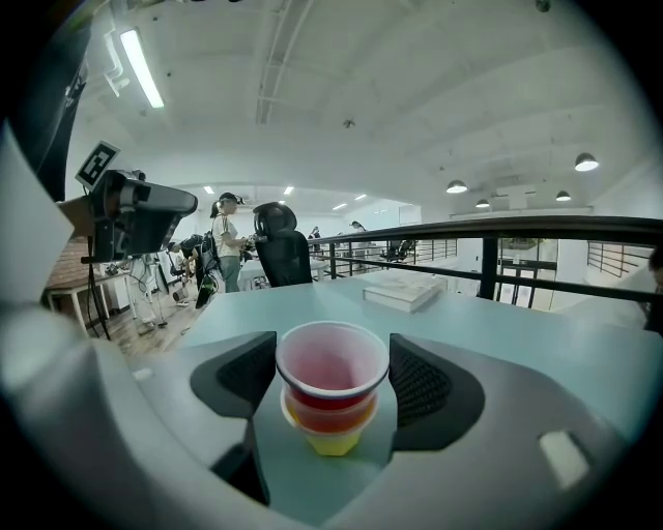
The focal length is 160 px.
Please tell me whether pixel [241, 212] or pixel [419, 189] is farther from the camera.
Pixel [241, 212].
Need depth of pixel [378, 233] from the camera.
3.4 ft.
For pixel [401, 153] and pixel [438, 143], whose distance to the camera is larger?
Pixel [401, 153].
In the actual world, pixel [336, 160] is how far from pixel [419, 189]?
10.2 ft.
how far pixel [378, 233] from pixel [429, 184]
17.9 ft.
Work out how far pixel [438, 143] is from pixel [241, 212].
24.6 ft.
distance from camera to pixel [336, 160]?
10.7 ft.
